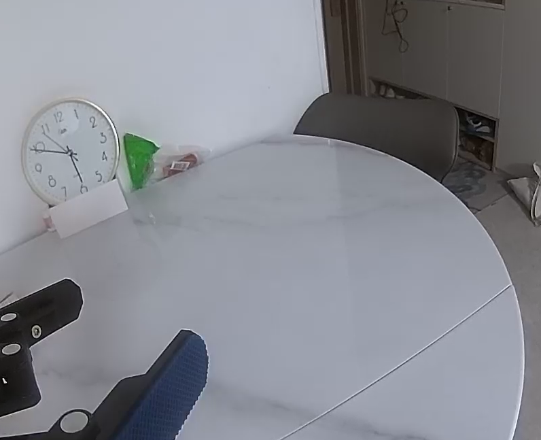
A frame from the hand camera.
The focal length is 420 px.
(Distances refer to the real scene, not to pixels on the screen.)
The direct distance between point (41,22) and point (327,90) works out to 33in.
The camera's distance to point (368,260) comes out to 27in.
The distance between the lens and point (41,22) is 30in.
Measured point to point, point (368,306) and point (368,260) are 4in apart.
Between point (482,192) and point (368,306), the one more in the foreground is point (368,306).
